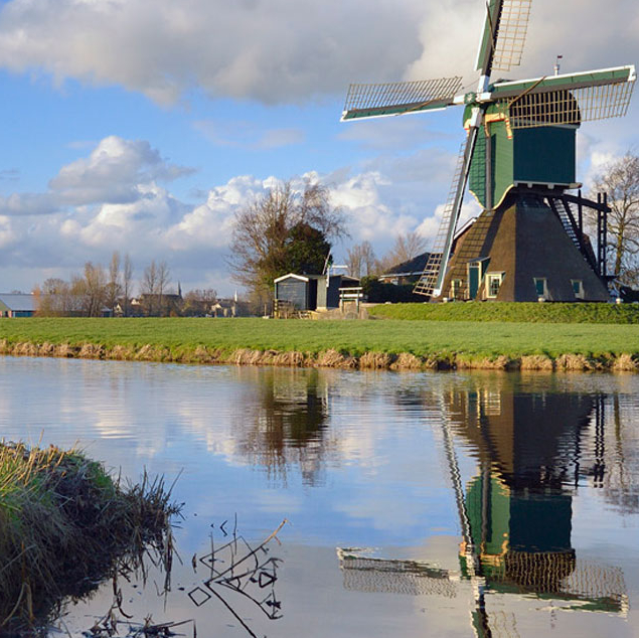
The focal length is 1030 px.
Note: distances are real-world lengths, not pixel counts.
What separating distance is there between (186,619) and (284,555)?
1.61 meters

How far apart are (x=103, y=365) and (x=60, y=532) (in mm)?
23997

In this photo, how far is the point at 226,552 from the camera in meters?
7.97

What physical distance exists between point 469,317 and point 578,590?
43.0 m

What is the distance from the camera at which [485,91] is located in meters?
46.5

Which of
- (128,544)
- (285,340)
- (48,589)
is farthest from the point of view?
(285,340)

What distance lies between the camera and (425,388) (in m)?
22.8

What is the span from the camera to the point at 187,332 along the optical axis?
4382cm

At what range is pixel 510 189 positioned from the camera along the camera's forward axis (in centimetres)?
4836

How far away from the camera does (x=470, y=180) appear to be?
49.7 m

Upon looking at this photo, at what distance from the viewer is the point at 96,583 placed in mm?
7204

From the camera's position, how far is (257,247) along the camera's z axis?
71596 mm

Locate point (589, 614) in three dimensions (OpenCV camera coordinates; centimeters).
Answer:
(166, 181, 632)

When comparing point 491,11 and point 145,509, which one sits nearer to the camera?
point 145,509

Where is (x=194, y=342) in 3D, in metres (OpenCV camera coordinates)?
(-4.34, 0.82, 36.08)

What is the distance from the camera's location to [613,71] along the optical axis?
140 ft

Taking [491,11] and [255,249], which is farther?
[255,249]

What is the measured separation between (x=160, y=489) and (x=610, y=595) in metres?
3.88

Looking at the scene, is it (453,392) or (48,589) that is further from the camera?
(453,392)

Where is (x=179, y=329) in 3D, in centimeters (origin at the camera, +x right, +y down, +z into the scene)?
(-640, 48, 4746)

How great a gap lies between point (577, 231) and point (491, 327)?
1152 cm

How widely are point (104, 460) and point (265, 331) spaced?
3127 cm

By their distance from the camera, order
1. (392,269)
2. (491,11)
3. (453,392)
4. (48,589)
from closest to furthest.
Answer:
(48,589)
(453,392)
(491,11)
(392,269)
